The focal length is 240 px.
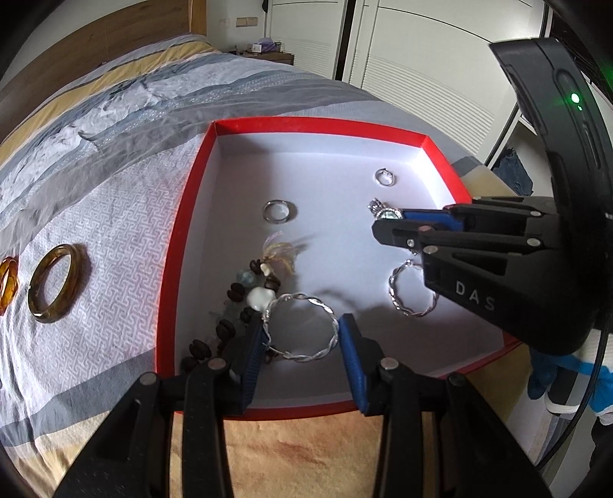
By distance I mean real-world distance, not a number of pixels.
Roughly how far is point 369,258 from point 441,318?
66 mm

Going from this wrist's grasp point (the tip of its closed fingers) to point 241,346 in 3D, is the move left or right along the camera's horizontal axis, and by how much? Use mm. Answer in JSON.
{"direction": "left", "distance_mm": 24}

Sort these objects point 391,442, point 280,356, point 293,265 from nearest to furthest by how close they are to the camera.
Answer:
point 391,442, point 280,356, point 293,265

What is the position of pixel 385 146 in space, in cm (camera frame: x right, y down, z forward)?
(8.0, -10.8, 20.1)

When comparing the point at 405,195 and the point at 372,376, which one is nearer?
the point at 372,376

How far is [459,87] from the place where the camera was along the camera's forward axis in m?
0.588

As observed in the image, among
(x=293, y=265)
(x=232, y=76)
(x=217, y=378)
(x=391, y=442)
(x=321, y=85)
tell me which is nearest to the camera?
(x=391, y=442)

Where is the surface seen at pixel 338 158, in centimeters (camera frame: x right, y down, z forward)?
(3.2, -9.3, 20.5)

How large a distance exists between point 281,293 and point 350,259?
0.051 metres

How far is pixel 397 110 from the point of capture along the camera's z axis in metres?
0.329

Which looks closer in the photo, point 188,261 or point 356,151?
point 188,261

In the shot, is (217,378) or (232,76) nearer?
(217,378)

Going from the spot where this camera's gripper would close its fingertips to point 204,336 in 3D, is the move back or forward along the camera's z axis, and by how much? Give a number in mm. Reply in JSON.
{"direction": "back", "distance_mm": 18}

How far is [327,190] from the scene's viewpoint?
183 mm

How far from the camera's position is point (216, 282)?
0.432 ft

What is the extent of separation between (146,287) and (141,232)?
0.047 metres

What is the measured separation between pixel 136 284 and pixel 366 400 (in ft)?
0.478

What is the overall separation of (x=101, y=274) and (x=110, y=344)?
0.176ft

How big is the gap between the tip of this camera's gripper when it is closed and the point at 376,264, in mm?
62

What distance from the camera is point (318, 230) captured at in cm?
16.3

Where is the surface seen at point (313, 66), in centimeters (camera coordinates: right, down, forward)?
(6.3, -118.3, 109.8)

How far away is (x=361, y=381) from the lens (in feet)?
0.233

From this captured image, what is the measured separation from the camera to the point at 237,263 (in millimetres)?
142

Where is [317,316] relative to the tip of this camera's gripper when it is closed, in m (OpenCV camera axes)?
(0.008, -0.002, 0.001)

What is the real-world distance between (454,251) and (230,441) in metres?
0.141

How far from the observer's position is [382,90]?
900 millimetres

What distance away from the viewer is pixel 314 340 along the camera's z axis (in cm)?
12.4
